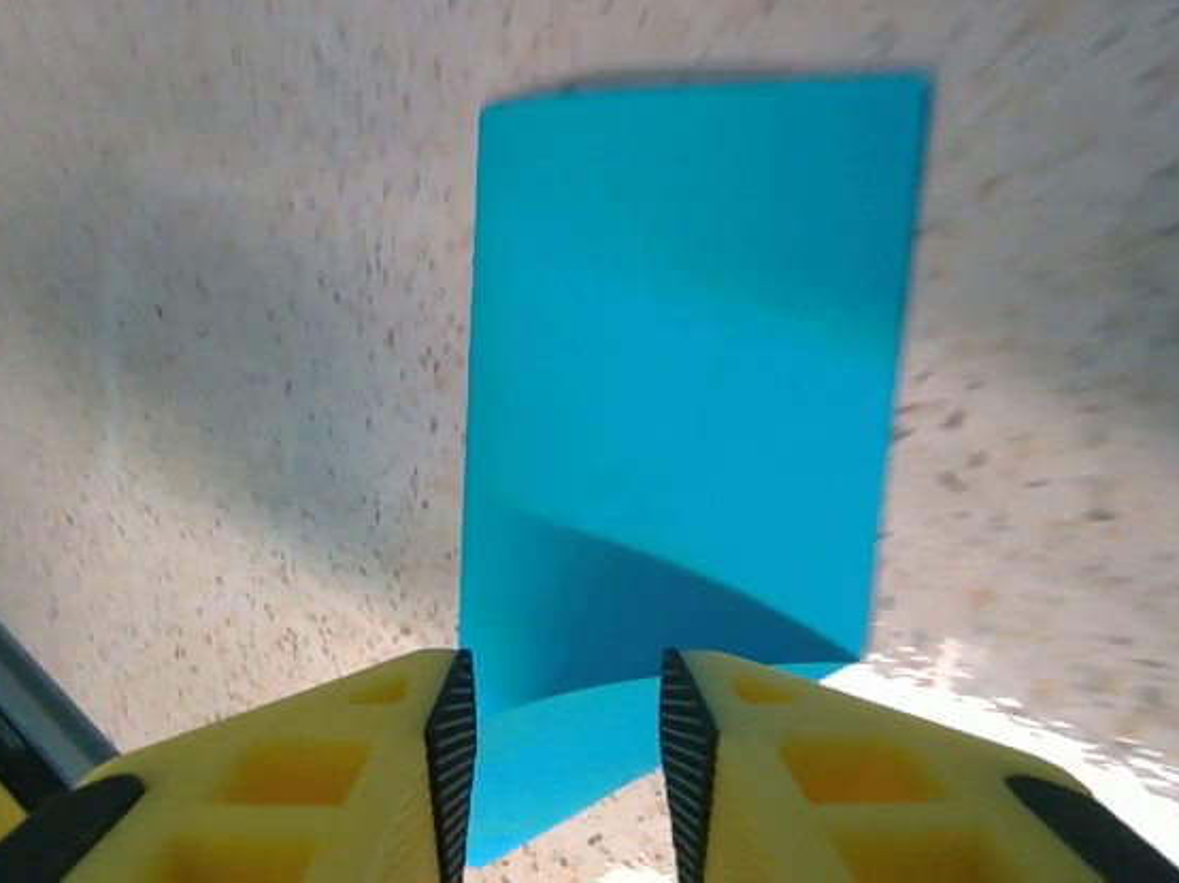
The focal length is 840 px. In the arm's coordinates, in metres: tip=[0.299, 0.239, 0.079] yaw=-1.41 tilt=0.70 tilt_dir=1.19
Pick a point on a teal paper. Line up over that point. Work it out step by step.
Teal paper: pixel (692, 256)
Going straight down, the gripper lands at: (805, 528)
Offset right in the image ≈ -0.022 m
Offset up in the image ≈ 0.050 m
Image right, in the arm's axes = (cos(yaw), sin(yaw)) = (cos(-1.41), sin(-1.41)) = (0.160, -0.987)
Image up, in the arm's axes = (-sin(yaw), cos(yaw)) = (0.987, 0.160)
Move = offset right * image right + offset up * image up = -0.022 * (0.160, -0.987) + 0.050 * (0.987, 0.160) = (0.046, 0.030) m
New position = tip + move = (0.299, 0.239) + (0.046, 0.030) = (0.345, 0.269) m
Length of the move = sqrt(0.046^2 + 0.030^2) = 0.055 m
Lined up before the move (within 0.02 m)? 0.055 >= 0.02, so no
